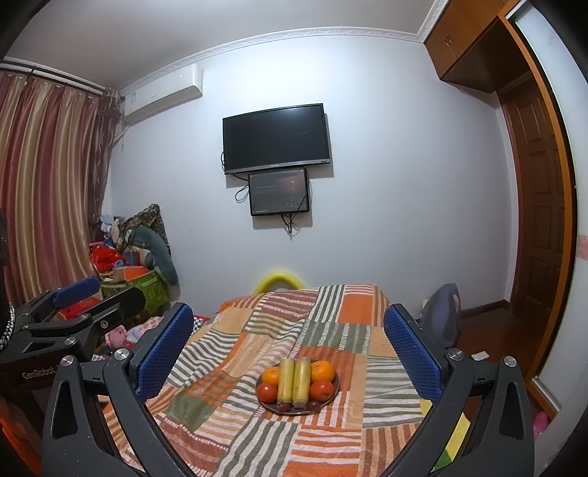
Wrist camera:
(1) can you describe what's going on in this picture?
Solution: a robot gripper with blue pads is reaching over a surface covered with a patchwork-style striped cloth, where a dark round dish holds some round and long items. behind it is a pale wall with screens and an air conditioner, with striped curtains on the left and a wooden door on the right.
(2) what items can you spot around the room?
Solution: i can see wall-mounted screens, an air conditioner, curtains, a patterned cloth, a dish with orange and red round items and two long yellowish ones, a dark backpack-like item, a pile of bags and cloth, and a wooden door.
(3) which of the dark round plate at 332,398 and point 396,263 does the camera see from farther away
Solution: point 396,263
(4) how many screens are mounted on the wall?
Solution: there are two, one above the other.
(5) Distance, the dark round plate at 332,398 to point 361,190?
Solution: 1.17 m
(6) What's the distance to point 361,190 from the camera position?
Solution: 1.28 m
